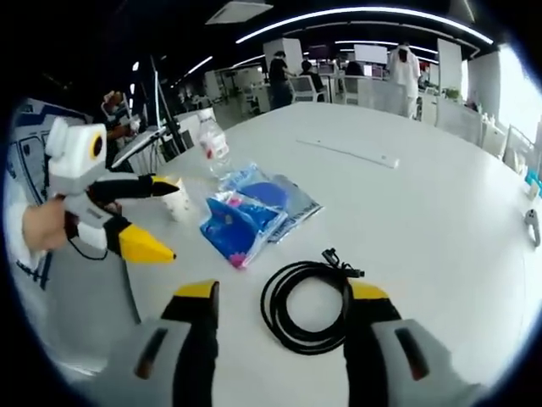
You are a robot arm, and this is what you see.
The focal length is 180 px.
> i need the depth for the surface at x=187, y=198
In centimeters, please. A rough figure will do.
approximately 33 cm
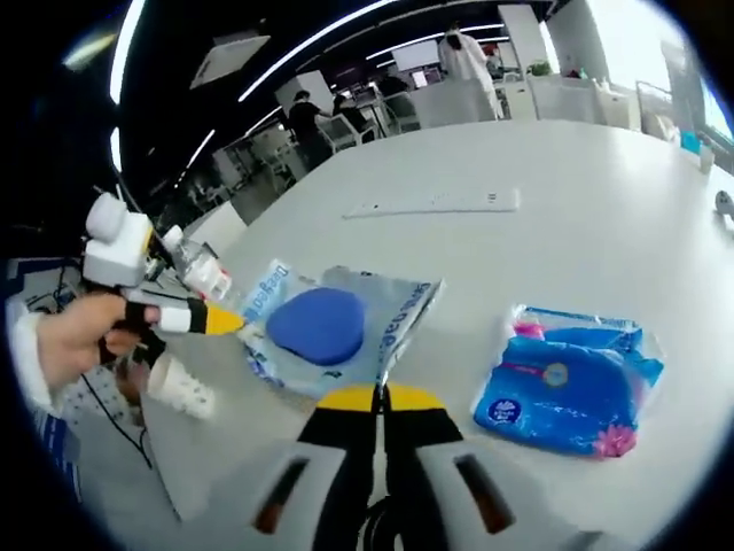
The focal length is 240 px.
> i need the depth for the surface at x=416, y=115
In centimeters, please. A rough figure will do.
approximately 114 cm
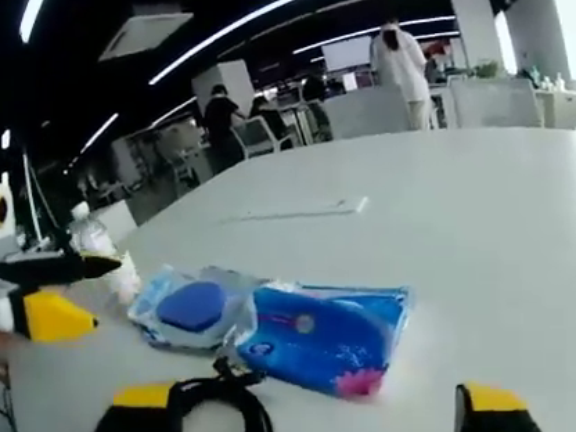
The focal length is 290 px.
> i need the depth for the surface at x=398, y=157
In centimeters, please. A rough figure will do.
approximately 64 cm
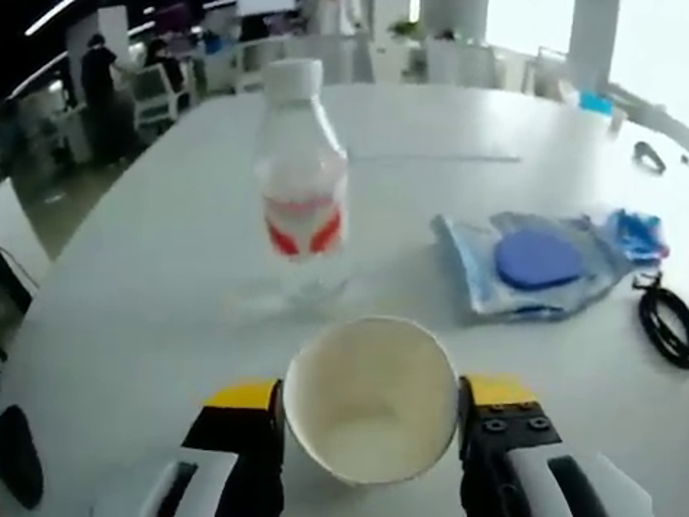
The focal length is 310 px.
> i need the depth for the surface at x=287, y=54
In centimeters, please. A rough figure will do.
approximately 120 cm
